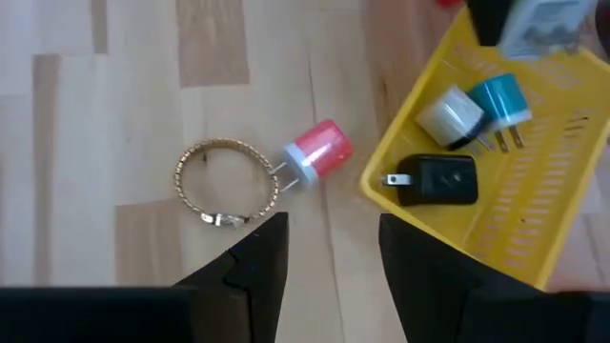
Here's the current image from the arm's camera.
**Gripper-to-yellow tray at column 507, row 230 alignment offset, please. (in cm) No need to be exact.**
right 12 cm, then down 5 cm

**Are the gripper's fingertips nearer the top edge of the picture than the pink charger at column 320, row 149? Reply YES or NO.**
NO

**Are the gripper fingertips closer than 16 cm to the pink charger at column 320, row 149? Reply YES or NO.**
YES

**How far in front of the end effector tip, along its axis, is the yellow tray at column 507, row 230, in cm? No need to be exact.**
8 cm

